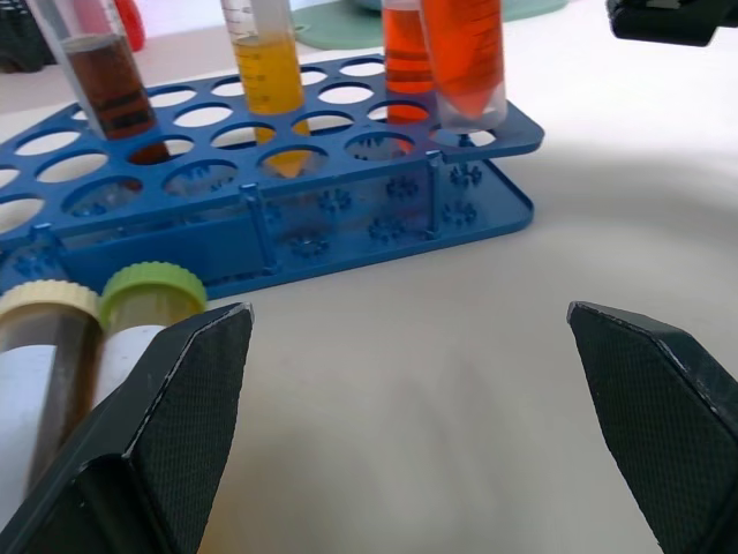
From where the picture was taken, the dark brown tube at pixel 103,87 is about 19.5cm away.
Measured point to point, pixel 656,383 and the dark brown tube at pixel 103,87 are 22.6cm apart.
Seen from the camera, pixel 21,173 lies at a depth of 19.0cm.
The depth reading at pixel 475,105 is 17.7cm.
